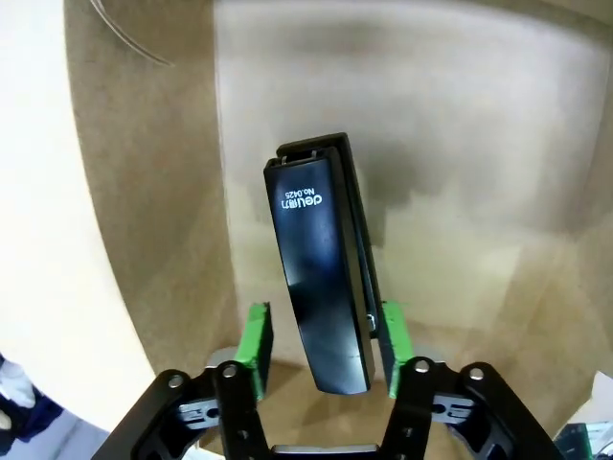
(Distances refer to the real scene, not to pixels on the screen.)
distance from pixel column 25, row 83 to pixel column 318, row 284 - 13.1 centimeters
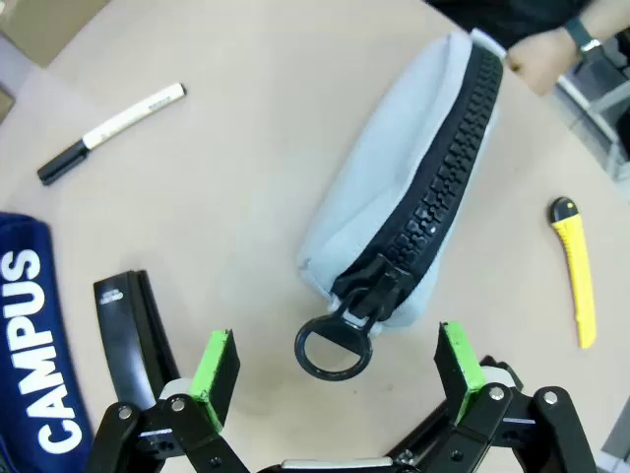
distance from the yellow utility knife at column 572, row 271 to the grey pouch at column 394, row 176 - 21.7 centimeters
